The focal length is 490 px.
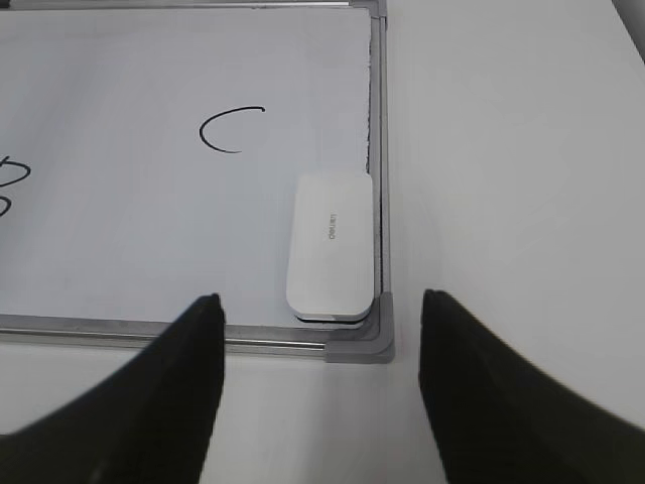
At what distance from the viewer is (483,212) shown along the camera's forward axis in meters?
0.420

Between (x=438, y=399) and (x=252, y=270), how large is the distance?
0.294 metres

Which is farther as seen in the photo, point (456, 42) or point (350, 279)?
point (456, 42)

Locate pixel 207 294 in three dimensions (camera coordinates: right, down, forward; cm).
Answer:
(-8.8, 5.3, 36.9)

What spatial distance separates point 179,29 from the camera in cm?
59.5

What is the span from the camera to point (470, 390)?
89 millimetres

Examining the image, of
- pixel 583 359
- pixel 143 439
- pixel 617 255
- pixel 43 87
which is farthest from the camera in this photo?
pixel 43 87

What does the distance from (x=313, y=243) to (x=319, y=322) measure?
0.063 metres

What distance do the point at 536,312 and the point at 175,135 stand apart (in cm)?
35.8

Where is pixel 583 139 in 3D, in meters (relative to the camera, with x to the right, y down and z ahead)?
(0.241, -0.078, 0.466)

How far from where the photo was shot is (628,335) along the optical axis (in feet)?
1.150

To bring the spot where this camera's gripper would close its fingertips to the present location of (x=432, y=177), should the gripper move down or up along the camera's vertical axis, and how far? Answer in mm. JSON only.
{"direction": "up", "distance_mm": 66}

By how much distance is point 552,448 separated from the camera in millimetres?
63

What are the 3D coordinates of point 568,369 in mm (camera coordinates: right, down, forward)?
(165, 99, 338)

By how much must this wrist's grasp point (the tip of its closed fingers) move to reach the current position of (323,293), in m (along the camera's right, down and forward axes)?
(0.000, 0.024, 0.228)

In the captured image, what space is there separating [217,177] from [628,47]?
0.466m

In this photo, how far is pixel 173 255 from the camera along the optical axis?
1.316 feet

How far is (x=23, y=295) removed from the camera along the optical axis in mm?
384

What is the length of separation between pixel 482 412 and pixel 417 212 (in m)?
0.346

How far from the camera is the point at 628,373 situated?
33.5 centimetres

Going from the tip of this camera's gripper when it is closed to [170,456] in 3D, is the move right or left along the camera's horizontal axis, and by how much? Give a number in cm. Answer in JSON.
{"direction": "left", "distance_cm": 2.4}

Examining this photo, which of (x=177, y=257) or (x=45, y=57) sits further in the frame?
(x=45, y=57)

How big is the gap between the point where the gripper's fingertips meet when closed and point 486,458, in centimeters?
5.0

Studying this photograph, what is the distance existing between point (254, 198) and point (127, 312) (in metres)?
0.138

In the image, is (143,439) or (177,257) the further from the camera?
(177,257)

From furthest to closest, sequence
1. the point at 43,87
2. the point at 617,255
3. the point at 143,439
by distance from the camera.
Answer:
the point at 43,87, the point at 617,255, the point at 143,439

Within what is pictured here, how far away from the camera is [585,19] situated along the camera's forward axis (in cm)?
58.1
